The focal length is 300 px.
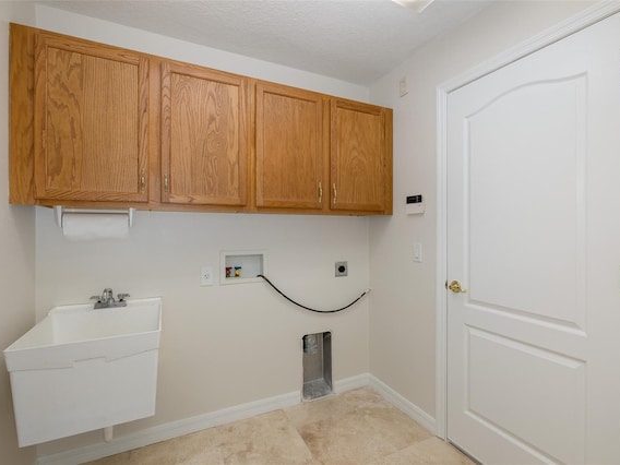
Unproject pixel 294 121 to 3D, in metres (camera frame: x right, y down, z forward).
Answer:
(-0.10, -0.71, 1.96)

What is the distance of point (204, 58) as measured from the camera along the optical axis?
2056 mm

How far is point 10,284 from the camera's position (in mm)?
1446

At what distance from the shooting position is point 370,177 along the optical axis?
220 cm

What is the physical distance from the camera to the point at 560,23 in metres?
1.27

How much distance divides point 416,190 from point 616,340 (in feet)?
4.13

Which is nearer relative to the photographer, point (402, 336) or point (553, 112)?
point (553, 112)

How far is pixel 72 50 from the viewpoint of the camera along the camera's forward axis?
1.49 metres

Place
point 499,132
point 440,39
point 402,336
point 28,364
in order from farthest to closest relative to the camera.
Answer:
point 402,336, point 440,39, point 499,132, point 28,364

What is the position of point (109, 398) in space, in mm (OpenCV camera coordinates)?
(-836, 698, 1311)

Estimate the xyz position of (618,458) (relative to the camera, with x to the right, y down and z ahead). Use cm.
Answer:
(120, 88, 113)

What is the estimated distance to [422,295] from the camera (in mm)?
2034

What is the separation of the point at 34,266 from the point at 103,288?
339mm

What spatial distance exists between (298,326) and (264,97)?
1.65 m

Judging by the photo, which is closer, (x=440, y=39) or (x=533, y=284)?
(x=533, y=284)

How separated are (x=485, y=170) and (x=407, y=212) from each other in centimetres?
61

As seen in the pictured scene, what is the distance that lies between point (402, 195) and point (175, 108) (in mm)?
1556

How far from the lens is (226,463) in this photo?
68.7 inches

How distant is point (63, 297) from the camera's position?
1761 mm

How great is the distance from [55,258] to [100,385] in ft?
2.85

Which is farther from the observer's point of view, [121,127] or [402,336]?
[402,336]

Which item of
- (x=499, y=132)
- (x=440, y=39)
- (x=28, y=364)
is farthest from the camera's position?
(x=440, y=39)

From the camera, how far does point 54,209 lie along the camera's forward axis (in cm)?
173
